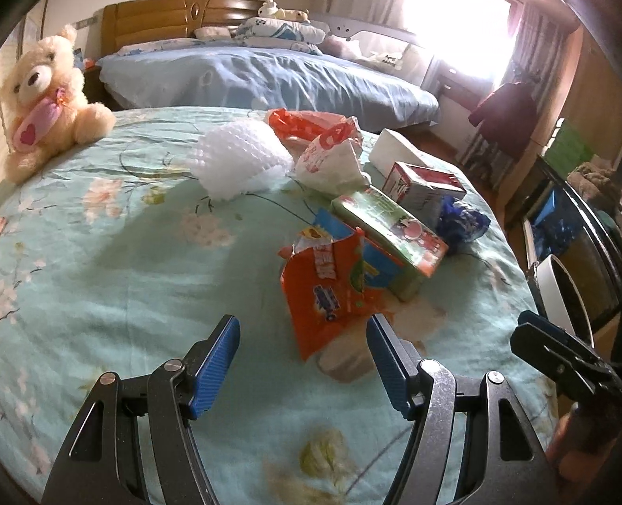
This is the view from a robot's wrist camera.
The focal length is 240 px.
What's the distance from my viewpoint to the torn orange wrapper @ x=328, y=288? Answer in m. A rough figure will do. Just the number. 0.13
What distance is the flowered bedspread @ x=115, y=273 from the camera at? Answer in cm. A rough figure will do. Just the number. 12
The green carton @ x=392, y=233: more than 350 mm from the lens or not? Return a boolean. False
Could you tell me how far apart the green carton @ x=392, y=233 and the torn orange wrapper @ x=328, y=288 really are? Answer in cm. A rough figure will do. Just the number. 6
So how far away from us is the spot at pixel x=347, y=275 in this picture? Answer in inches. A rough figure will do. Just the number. 5
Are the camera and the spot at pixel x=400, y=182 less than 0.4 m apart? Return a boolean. True
